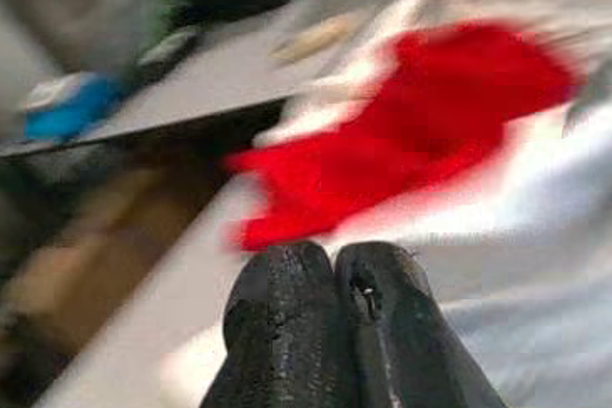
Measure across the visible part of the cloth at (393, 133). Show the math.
Physical span ≈ 28.9 cm
Edge pixels: (241, 242), (524, 40)
Span in pixels = √((524 - 241)² + (242 - 40)²) = 348 px
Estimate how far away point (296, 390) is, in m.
0.06
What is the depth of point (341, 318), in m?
0.07
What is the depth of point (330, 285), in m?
0.08
